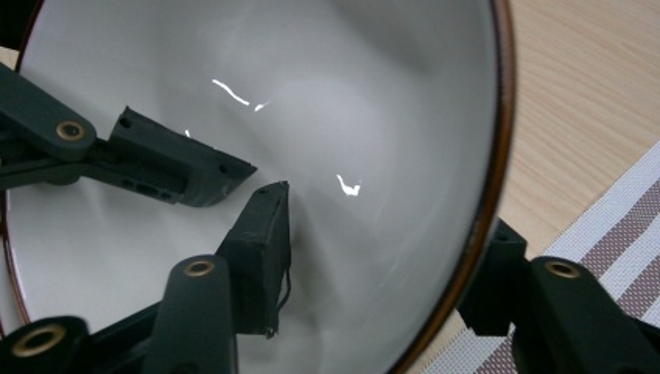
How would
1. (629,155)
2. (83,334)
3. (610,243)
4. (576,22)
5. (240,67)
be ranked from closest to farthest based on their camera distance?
(83,334) < (240,67) < (610,243) < (629,155) < (576,22)

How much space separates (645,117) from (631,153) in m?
0.037

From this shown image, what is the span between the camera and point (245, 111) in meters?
0.120

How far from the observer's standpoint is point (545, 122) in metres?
0.222

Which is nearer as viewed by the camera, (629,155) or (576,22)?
(629,155)

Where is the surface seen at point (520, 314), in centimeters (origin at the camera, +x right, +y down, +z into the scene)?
(3.9, 2.6, 6.9)

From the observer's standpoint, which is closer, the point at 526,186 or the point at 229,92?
the point at 229,92

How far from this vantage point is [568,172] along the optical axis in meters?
0.204

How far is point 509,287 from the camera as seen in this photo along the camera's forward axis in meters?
0.071

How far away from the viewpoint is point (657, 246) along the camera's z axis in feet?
0.594

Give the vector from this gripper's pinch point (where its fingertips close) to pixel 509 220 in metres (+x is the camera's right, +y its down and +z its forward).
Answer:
(0.091, 0.012, 0.074)

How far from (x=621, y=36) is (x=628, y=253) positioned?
191mm

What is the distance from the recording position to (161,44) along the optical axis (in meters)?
0.129

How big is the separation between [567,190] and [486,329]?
0.164m

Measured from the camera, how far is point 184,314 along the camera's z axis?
0.054 metres

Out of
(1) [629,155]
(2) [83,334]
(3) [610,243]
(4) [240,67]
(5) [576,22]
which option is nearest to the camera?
(2) [83,334]

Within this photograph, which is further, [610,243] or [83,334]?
[610,243]

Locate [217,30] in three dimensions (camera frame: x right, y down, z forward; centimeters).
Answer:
(-4.3, -5.9, 12.8)

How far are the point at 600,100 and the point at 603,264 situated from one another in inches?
4.85

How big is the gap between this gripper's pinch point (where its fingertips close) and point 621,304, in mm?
155

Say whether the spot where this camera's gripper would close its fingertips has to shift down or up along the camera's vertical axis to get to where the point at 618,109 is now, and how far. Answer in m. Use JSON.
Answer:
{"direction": "up", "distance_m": 0.059}

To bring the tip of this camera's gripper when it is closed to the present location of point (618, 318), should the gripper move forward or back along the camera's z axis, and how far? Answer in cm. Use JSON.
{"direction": "back", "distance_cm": 5.9}

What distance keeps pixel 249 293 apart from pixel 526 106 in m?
0.230

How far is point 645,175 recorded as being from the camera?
0.668 ft

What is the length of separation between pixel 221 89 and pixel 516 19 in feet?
0.863

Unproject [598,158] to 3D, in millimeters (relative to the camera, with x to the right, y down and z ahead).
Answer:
(168, -18, 209)

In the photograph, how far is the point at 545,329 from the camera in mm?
55
